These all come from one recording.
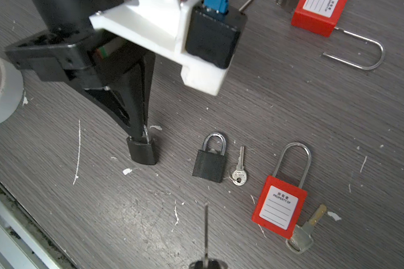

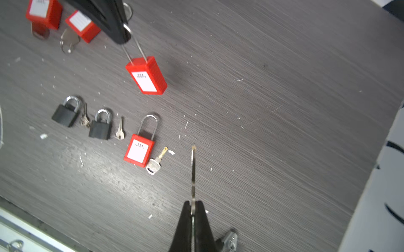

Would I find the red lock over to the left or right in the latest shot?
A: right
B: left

B

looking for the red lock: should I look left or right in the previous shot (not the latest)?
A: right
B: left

A

